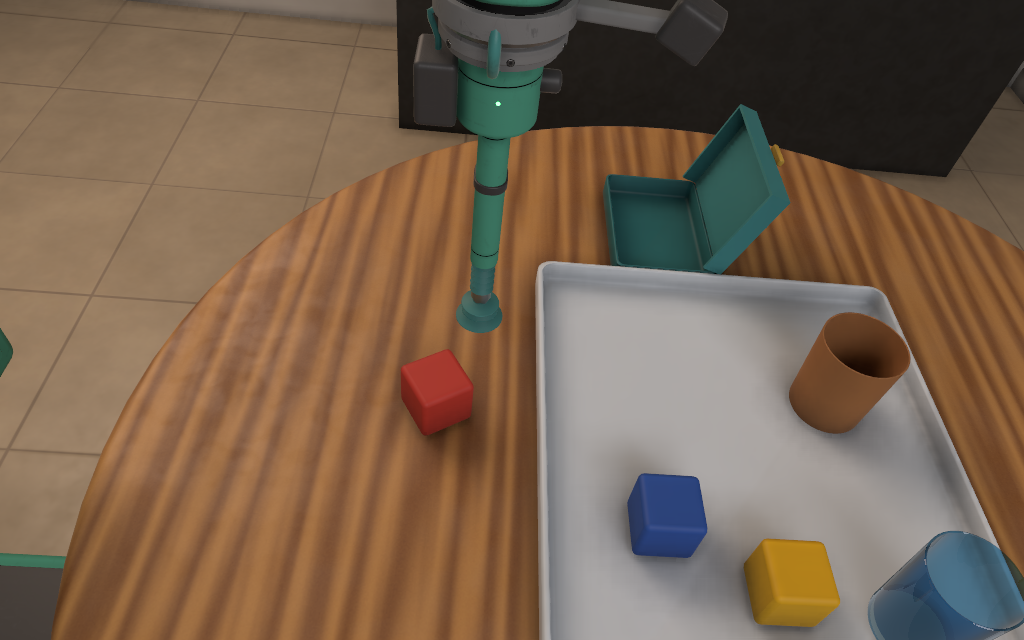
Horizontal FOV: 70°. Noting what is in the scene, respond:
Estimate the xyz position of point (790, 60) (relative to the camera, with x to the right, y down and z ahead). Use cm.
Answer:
(76.2, -71.0, 200.9)

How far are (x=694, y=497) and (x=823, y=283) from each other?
345 millimetres

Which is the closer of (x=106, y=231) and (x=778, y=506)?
(x=778, y=506)

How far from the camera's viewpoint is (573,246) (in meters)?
0.84

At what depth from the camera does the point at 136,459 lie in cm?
61.1

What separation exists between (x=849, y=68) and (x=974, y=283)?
138.6 centimetres

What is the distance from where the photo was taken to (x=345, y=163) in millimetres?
2051

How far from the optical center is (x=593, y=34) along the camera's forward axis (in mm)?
1961

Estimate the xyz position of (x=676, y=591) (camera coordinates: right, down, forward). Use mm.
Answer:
(129, 212, 574)

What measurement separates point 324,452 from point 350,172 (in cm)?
151.5

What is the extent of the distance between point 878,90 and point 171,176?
6.425ft

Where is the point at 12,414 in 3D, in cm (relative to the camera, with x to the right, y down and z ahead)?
(-97.4, 18.4, 143.3)

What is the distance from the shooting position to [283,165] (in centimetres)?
201.9

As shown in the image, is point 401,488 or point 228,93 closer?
point 401,488

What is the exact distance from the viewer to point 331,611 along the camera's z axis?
54.5cm

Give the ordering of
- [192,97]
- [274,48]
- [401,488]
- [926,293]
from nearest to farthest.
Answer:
[401,488] < [926,293] < [192,97] < [274,48]

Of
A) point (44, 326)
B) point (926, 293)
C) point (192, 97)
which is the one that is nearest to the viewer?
point (926, 293)

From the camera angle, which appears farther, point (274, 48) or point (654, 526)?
point (274, 48)

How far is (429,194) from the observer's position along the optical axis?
875 mm

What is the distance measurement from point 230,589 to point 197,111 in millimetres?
1925

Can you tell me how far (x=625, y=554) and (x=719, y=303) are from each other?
0.32m

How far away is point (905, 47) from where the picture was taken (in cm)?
197.7

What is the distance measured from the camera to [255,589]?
55.0cm
